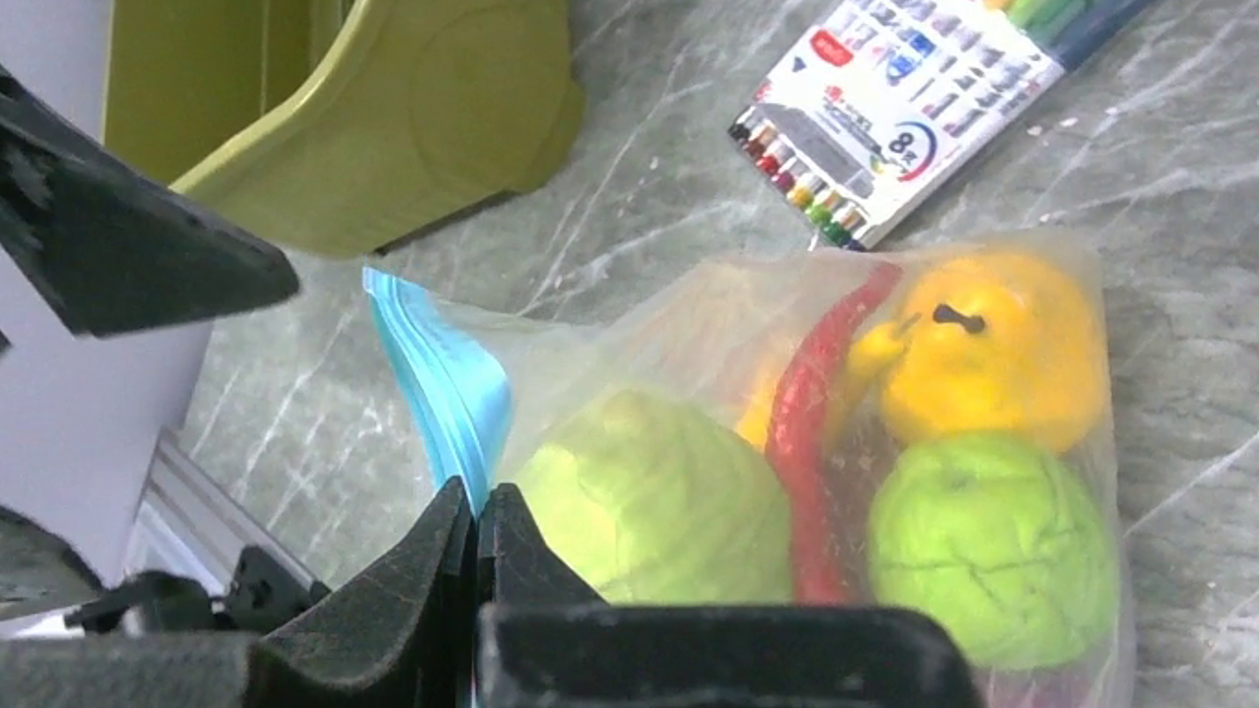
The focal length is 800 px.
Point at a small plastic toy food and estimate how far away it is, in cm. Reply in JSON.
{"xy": [990, 546], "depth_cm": 22.3}
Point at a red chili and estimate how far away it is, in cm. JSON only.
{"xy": [795, 437], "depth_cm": 27.2}
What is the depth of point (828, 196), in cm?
34.4
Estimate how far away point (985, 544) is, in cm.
22.4
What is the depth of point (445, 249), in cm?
51.7
